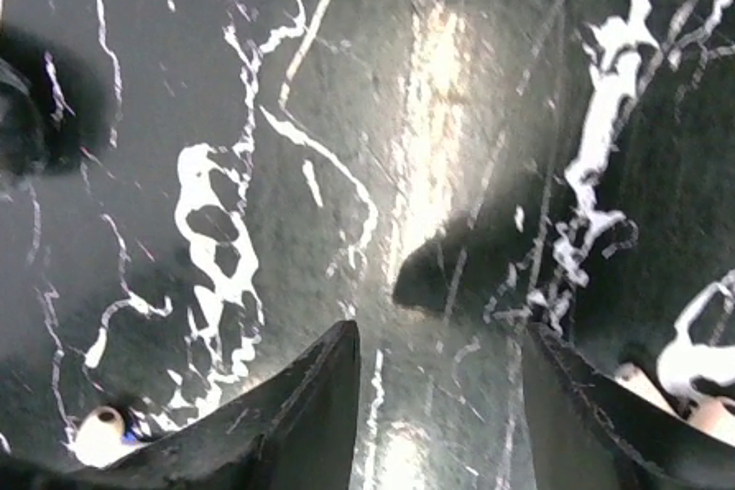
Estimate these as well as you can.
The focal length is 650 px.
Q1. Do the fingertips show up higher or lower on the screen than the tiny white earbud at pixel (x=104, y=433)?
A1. The fingertips are higher in the image.

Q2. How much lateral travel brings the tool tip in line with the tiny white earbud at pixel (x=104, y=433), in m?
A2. I'd say 0.110m left.

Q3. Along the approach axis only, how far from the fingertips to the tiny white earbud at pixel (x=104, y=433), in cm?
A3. The tiny white earbud at pixel (x=104, y=433): 0.8cm.

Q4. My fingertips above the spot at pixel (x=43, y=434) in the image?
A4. Yes.

